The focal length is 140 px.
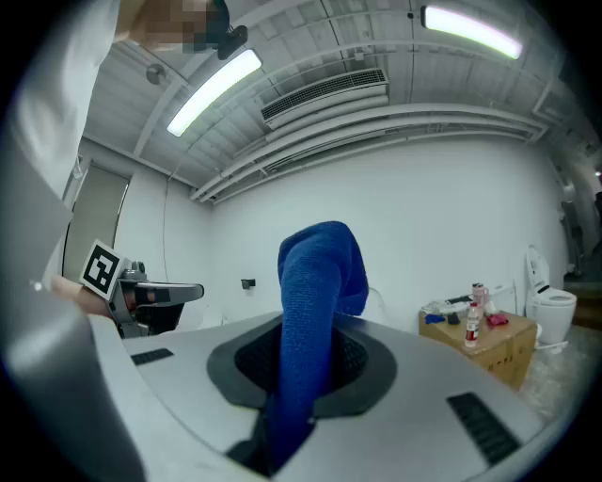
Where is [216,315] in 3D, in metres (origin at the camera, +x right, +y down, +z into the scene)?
(-1.182, 1.007, 1.622)

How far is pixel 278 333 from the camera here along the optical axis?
3.16 inches

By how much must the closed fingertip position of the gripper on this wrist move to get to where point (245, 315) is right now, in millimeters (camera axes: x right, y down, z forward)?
(-832, 1003, 1698)

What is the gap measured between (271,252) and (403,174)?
5.967ft

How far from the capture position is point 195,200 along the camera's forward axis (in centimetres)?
220.8

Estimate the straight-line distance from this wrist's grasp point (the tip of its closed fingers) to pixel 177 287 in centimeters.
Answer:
19.0

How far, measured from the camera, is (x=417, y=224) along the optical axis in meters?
1.18

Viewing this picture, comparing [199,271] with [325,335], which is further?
[199,271]

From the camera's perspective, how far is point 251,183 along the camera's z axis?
2056 mm

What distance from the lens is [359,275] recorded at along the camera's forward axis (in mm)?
114

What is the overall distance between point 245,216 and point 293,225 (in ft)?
2.90

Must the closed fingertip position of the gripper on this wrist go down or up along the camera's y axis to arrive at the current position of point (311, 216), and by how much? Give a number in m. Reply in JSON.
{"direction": "up", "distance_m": 0.343}

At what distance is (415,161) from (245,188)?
237.2cm

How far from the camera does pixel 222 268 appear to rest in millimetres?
2120

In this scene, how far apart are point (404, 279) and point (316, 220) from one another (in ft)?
3.62

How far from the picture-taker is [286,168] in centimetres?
183.0

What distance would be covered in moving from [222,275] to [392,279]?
2.36 m

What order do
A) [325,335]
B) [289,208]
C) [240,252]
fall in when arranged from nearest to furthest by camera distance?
[325,335] < [289,208] < [240,252]

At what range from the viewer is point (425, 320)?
0.84 metres

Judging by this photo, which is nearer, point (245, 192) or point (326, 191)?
point (326, 191)

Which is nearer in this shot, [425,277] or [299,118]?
[425,277]

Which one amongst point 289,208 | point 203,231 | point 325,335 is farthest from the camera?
point 203,231

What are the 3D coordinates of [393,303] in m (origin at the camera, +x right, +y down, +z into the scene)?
(0.847, 0.585, 1.150)

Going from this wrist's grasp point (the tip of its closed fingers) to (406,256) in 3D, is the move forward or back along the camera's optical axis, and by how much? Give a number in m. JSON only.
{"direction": "forward", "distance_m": 1.073}

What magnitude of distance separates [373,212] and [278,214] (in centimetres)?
116.0

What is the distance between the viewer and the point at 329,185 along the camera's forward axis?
1623 millimetres

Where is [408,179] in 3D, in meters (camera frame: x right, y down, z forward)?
(1.141, -0.680, 1.268)
